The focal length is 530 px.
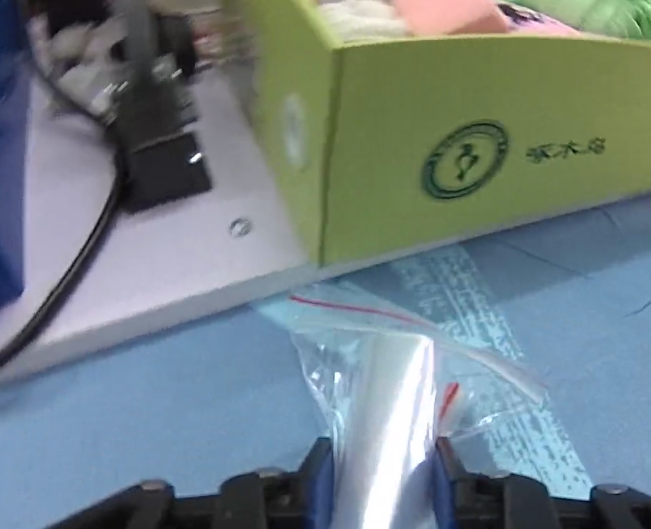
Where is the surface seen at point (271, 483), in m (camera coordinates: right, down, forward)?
(-0.011, 0.043, 0.098)

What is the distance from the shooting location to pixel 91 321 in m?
0.17

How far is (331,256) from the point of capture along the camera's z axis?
7.43 inches

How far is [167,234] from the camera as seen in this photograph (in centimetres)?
20.0

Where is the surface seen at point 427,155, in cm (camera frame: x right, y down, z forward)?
(3.2, -3.5, 16.5)

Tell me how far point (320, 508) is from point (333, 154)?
9.5 cm

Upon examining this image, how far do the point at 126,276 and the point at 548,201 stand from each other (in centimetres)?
17.4

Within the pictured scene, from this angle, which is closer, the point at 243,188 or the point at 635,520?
the point at 635,520

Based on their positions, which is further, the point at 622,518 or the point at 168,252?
the point at 168,252

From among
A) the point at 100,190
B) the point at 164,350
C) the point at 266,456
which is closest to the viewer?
the point at 266,456

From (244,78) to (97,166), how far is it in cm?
7.6

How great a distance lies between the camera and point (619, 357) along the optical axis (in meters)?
0.20

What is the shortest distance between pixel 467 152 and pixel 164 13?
19.3 cm

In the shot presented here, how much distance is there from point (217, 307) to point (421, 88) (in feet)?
0.35

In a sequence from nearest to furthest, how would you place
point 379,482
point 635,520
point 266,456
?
point 635,520
point 379,482
point 266,456

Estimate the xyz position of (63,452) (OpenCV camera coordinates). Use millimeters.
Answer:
(-91, 60, 157)

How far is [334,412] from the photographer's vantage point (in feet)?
0.55

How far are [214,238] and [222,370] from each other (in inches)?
1.98

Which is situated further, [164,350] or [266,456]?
[164,350]

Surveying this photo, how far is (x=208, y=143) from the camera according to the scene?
0.23 m

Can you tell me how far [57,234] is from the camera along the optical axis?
197 millimetres

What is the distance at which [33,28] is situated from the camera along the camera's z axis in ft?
1.01

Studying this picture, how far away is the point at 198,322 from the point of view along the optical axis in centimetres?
19.3
